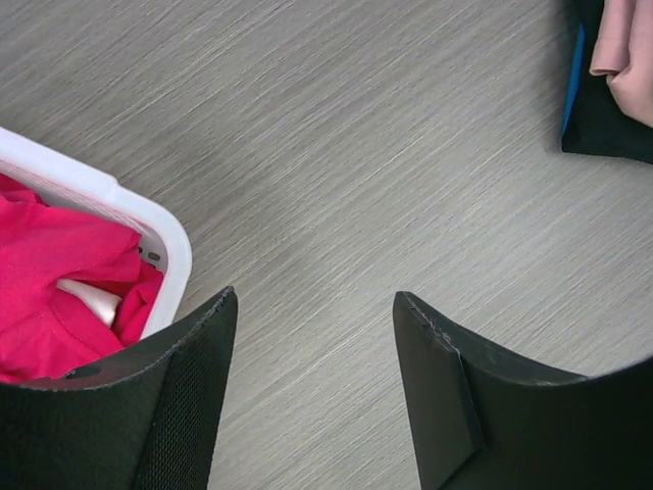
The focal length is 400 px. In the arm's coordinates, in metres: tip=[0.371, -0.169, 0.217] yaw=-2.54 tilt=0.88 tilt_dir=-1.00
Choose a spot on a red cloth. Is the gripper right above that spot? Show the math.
Red cloth: at (51, 336)
Spot straight below the gripper: (310, 267)
Gap right in the picture ≈ -0.173 m
Gap up in the picture ≈ -0.041 m
Picture right, in the arm's axes = (cos(yaw), sin(yaw)) = (cos(-2.54), sin(-2.54)) = (-0.824, -0.566)
Picture up, in the arm's axes = (-sin(yaw), cos(yaw)) = (0.566, -0.824)
Move = gap right × picture right + gap up × picture up = -0.173 × (-0.824, -0.566) + (-0.041) × (0.566, -0.824) = (0.119, 0.132) m
Target = tip + move = (0.371, -0.169) + (0.119, 0.132) = (0.490, -0.037) m
Length of the move = √(0.119² + 0.132²) = 0.178 m
Lined up (within 0.02 m)? 0.178 ≥ 0.02, so no
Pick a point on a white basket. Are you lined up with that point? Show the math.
White basket: at (66, 183)
Spot straight below the gripper: (310, 267)
Gap right in the picture ≈ -0.144 m
Gap up in the picture ≈ 0.055 m
Picture right, in the arm's axes = (cos(yaw), sin(yaw)) = (cos(-2.54), sin(-2.54)) = (-0.824, -0.566)
Picture up, in the arm's axes = (-sin(yaw), cos(yaw)) = (0.566, -0.824)
Move = gap right × picture right + gap up × picture up = -0.144 × (-0.824, -0.566) + 0.055 × (0.566, -0.824) = (0.150, 0.036) m
Target = tip + move = (0.371, -0.169) + (0.150, 0.036) = (0.521, -0.133) m
Length of the move = √(0.150² + 0.036²) = 0.154 m
Lined up (within 0.02 m)? 0.154 ≥ 0.02, so no
